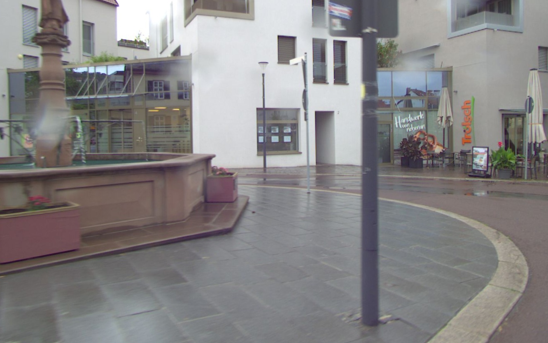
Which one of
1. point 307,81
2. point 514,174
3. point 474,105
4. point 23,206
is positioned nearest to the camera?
point 23,206

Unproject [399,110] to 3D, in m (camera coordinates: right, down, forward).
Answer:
(7.13, -3.35, 23.69)

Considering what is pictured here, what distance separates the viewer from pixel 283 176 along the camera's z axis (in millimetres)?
15932

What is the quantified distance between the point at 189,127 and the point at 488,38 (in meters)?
16.4

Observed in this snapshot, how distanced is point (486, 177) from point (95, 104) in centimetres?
1862

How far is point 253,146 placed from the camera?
66.7 ft

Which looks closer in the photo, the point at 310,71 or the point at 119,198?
the point at 119,198

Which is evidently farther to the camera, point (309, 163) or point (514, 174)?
point (309, 163)

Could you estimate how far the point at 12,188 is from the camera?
484 cm

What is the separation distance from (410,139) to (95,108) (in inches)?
681

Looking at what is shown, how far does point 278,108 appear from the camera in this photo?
68.8 feet

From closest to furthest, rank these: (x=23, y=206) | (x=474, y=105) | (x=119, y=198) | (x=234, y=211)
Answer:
(x=23, y=206) < (x=119, y=198) < (x=234, y=211) < (x=474, y=105)

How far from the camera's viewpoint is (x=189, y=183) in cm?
668

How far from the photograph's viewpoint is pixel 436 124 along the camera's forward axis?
24.1 m

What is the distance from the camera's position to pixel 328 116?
22928 mm

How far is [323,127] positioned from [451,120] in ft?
21.8

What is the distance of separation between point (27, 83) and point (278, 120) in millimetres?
14324

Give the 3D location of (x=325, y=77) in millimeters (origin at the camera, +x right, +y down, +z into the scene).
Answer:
(2754, -4925, 22139)

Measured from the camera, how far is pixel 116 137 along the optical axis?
22.2 metres

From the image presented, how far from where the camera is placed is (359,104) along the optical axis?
906 inches

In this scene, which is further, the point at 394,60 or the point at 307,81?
the point at 394,60

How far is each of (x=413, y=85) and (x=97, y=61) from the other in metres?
18.0

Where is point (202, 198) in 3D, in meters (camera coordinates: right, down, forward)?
(-1.42, 0.52, 8.14)
